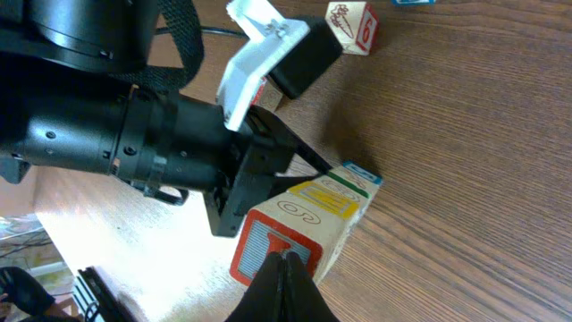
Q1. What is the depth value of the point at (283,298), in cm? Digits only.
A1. 7.0

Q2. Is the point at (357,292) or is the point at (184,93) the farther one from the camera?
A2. point at (184,93)

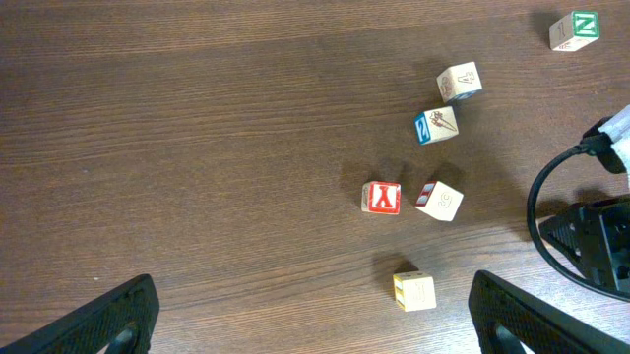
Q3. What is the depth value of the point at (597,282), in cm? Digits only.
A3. 24.2

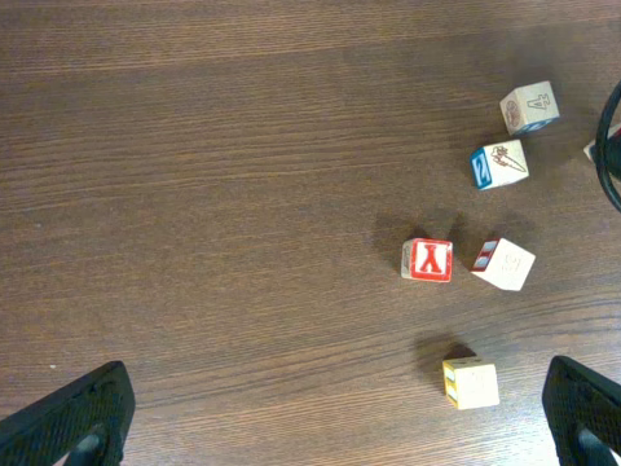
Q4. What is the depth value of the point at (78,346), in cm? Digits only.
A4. 33.1

